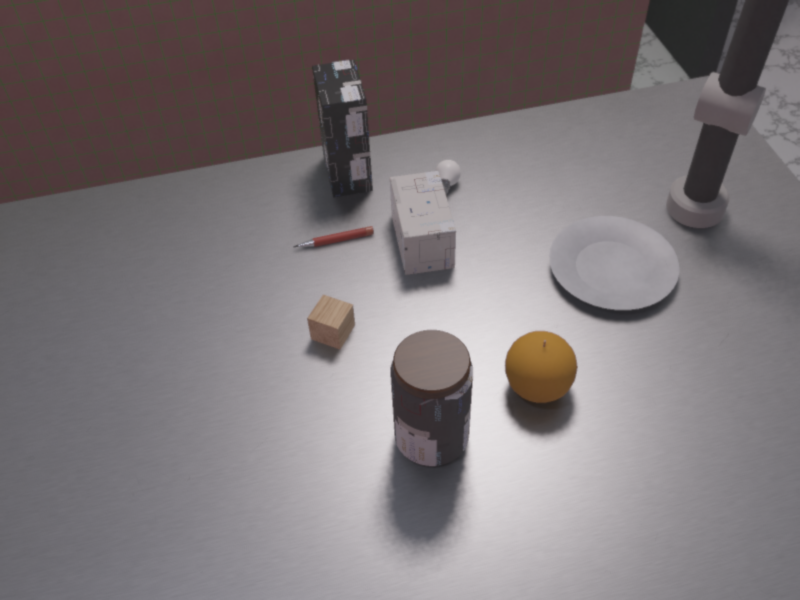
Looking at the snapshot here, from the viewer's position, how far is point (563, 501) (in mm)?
901

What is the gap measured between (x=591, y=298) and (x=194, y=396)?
50.8 cm

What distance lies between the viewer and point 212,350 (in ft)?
3.435

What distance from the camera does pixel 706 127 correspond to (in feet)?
3.490

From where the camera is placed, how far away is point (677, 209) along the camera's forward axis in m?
1.152

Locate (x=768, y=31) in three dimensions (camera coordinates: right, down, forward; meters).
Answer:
(0.424, -0.309, 0.962)

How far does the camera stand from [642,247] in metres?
1.128

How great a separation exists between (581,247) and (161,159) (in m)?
0.833

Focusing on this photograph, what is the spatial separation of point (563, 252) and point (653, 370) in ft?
0.676

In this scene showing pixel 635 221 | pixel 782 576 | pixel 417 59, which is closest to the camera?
pixel 782 576

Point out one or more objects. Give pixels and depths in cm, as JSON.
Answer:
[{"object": "box", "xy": [422, 222], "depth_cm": 108.1}, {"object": "block", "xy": [331, 321], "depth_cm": 101.7}]

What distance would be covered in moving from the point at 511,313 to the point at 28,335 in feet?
2.033

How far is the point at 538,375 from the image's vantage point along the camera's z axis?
929mm

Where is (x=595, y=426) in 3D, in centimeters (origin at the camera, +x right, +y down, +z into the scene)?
(22.5, 14.5, 96.0)

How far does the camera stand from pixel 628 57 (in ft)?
5.405

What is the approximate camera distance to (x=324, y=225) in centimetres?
118.5

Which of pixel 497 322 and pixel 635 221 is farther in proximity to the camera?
pixel 635 221
